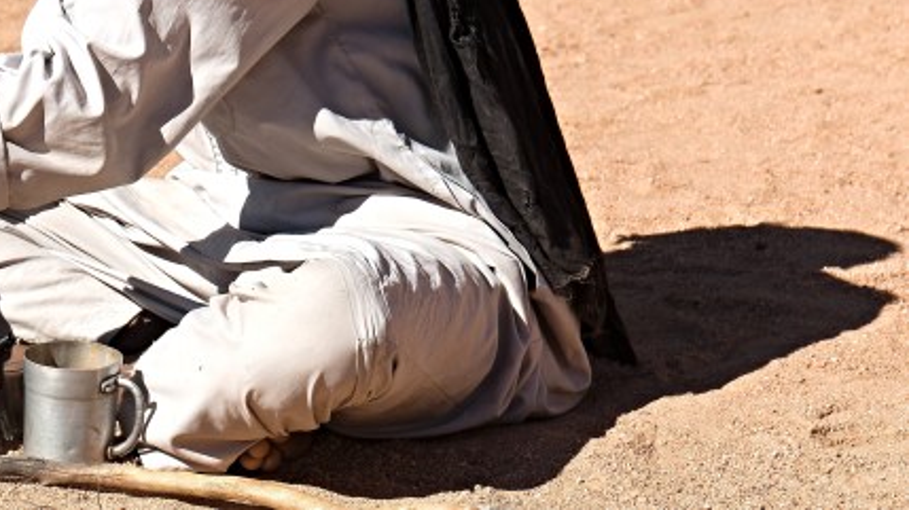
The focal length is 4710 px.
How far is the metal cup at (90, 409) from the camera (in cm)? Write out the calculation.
Edge pixels: (23, 403), (147, 403)
Physical span ≈ 19.3 cm
Apparent span = 147 - 23 = 124 px
Depth = focal length · physical span / apparent span = 4710 · 19.3 / 124 = 733.1 cm
